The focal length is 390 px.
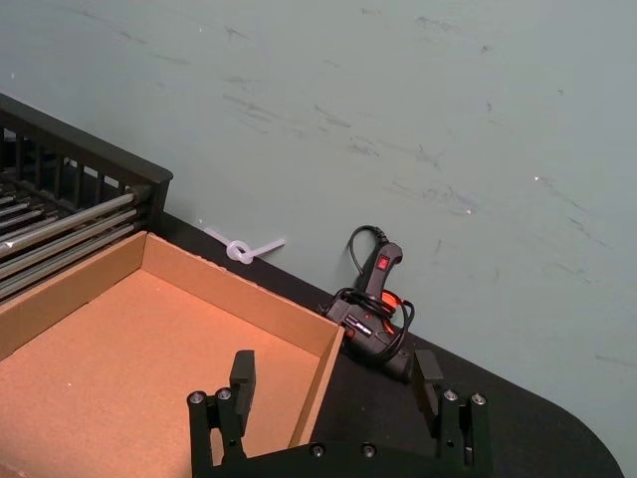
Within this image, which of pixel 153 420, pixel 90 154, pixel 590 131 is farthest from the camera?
pixel 90 154

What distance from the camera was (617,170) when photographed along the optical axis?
33.1 cm

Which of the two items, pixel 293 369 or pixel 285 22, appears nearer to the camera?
pixel 293 369

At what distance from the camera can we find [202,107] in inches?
16.40

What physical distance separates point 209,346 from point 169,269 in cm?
8.8

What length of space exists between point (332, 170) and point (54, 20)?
0.359 meters

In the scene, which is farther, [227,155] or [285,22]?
[227,155]

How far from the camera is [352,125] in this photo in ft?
1.236

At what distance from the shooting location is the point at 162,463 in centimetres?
22.7

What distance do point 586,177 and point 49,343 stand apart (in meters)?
0.444

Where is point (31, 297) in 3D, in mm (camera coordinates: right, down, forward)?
(-185, 34, 249)

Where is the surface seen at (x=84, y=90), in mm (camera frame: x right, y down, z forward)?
(-278, -182, 456)

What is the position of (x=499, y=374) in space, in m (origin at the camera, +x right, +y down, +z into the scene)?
(0.197, 0.144, 0.431)

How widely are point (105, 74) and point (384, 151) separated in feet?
1.078

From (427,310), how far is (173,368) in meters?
0.263

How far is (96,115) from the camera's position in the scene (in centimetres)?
46.3

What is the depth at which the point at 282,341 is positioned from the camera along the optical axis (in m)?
0.354

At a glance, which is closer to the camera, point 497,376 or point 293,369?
point 293,369

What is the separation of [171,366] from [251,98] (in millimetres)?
266

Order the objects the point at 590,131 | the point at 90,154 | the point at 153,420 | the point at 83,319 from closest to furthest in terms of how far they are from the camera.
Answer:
the point at 153,420 < the point at 83,319 < the point at 590,131 < the point at 90,154

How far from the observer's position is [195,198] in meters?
0.461

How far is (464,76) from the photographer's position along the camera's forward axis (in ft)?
1.105

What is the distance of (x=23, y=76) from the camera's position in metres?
0.476
